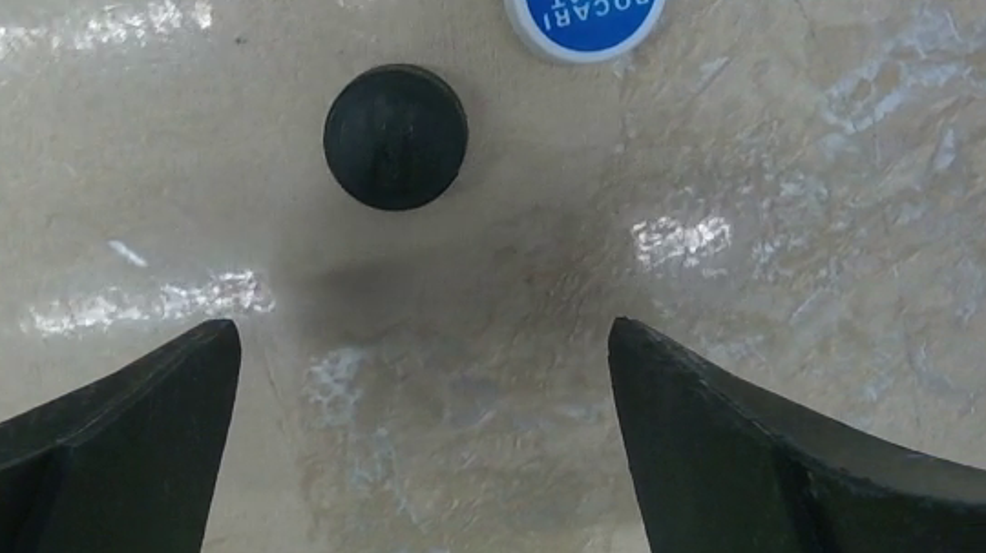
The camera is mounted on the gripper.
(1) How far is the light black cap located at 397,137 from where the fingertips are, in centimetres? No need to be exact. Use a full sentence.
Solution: The light black cap located at 397,137 sits 4 cm from the gripper's fingertips.
